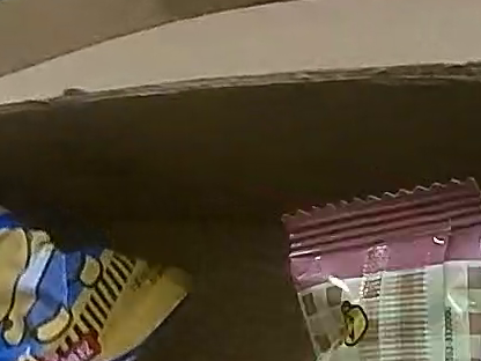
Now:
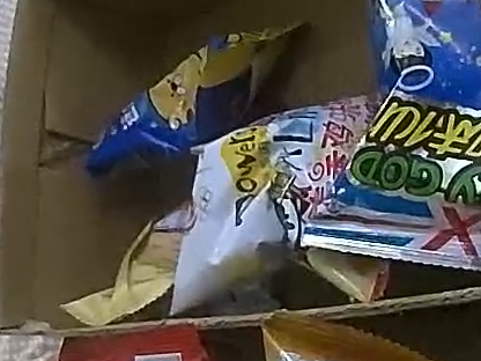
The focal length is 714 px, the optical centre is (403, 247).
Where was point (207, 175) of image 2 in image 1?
out of view
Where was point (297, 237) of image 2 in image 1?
out of view
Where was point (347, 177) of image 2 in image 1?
out of view
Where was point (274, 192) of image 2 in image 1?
out of view
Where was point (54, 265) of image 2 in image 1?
out of view
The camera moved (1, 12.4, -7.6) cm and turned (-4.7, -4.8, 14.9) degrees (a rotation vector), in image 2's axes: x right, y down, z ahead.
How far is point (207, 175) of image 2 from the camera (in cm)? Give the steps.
Same point in image 1: out of view, so can't triangulate
Depth ~ 26.0 cm
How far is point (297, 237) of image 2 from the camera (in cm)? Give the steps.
Same point in image 1: out of view, so can't triangulate
Depth ~ 24.4 cm
